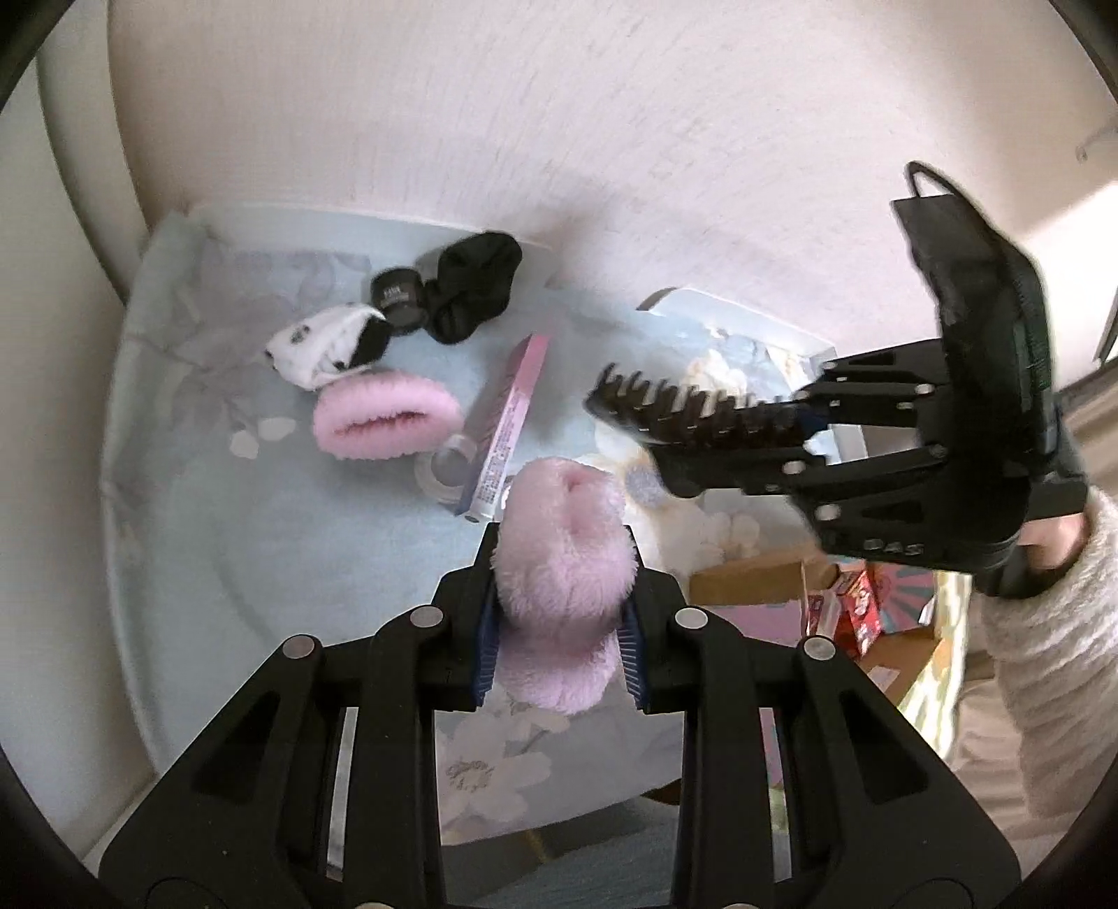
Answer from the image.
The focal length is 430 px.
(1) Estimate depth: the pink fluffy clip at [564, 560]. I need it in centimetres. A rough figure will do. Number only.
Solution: 9
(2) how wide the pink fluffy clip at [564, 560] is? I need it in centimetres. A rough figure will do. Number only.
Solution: 3
